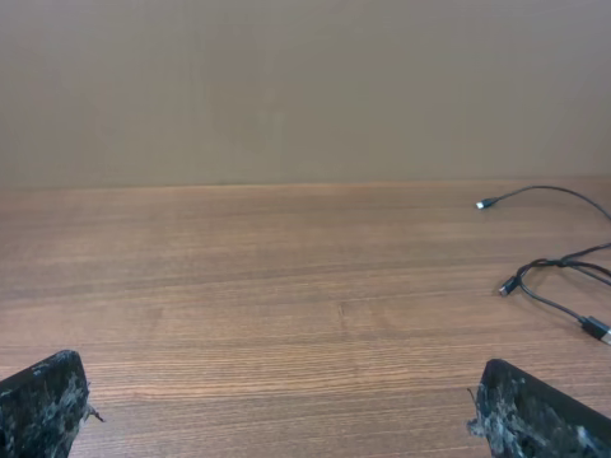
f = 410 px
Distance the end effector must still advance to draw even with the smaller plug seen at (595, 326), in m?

0.203 m

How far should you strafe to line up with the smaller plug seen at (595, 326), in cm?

right: 25.8 cm

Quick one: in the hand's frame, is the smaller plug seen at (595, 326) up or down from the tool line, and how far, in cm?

down: 15.2 cm

